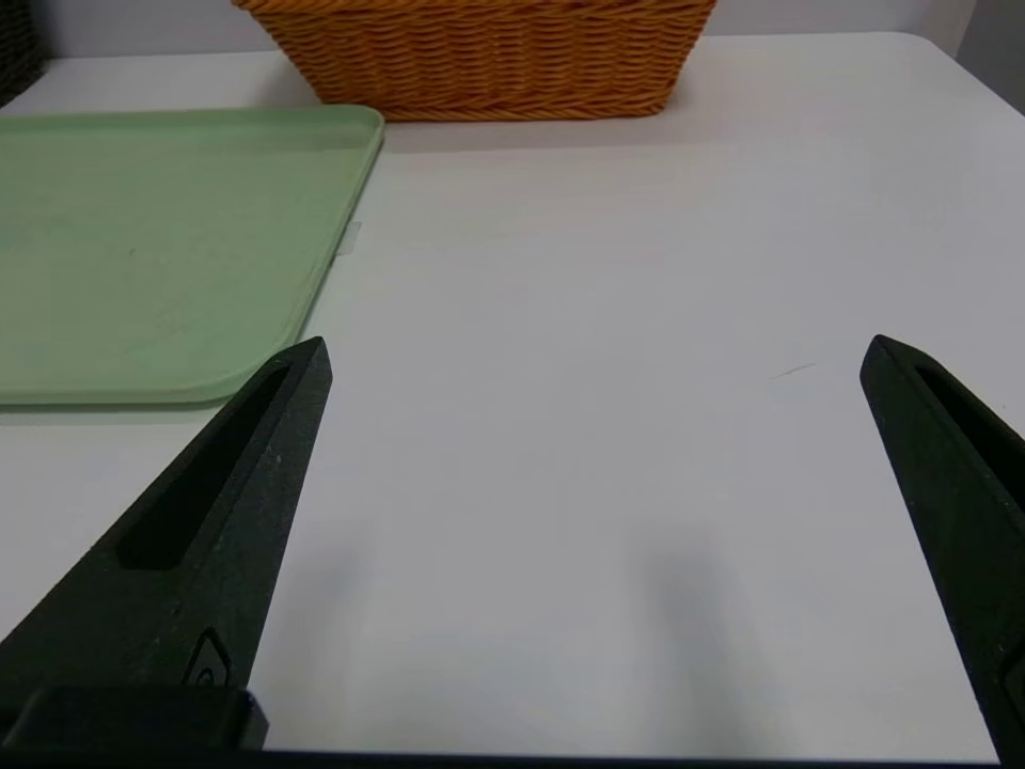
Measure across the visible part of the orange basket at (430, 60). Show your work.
Physical size ≈ 23.7 cm
Edge pixels: (290, 60), (683, 60)
Size in the image = 683 - 290 = 393 px
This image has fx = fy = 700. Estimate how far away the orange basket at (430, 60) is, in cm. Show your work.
Distance = focal length · physical size / size in the image = 700 · 23.7 / 393 = 42.2 cm
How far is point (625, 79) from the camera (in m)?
0.421
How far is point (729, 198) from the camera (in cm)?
36.5
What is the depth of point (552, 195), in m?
0.372
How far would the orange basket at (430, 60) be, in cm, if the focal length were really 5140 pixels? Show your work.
Distance = focal length · physical size / size in the image = 5140 · 23.7 / 393 = 310.0 cm
